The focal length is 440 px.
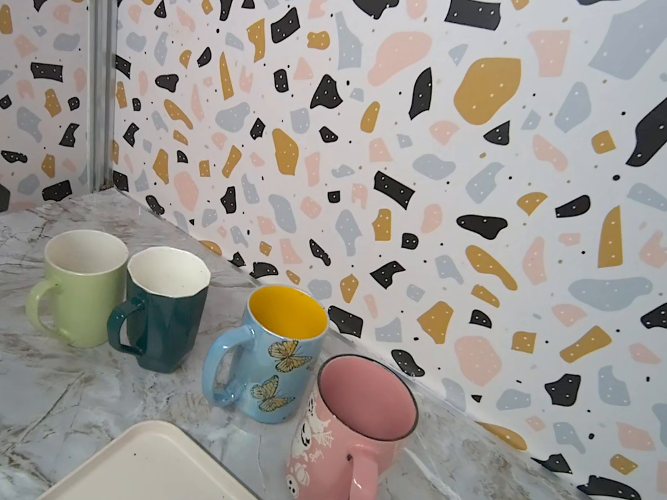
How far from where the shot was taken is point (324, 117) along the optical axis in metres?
0.581

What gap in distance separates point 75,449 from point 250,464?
16.1 centimetres

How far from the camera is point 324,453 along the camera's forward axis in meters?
0.346

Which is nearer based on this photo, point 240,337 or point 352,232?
point 240,337

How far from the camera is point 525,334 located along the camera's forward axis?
0.545 m

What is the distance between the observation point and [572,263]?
0.508m

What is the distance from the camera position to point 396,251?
58.7cm

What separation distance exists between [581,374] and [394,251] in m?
0.238

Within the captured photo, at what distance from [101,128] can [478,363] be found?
0.701 m

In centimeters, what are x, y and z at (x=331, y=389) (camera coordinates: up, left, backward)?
(-11.8, 0.4, -39.0)

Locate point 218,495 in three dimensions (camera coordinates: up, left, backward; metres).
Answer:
(-0.203, 0.101, -0.360)

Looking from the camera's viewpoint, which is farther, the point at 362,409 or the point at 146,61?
the point at 146,61

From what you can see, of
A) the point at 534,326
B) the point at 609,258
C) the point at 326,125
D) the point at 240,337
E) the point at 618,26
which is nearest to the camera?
the point at 240,337

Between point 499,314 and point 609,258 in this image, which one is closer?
point 609,258

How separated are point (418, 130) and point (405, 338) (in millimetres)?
253

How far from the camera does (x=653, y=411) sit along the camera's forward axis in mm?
510

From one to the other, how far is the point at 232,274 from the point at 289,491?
1.089 feet

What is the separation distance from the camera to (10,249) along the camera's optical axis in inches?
20.83

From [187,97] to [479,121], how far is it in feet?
1.380

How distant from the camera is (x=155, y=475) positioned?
352mm

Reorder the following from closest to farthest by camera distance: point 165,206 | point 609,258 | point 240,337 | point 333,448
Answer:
point 333,448 < point 240,337 < point 609,258 < point 165,206

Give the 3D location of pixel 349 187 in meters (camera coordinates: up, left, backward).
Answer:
(0.076, -0.016, -0.591)

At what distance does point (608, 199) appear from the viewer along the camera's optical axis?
48.1 cm
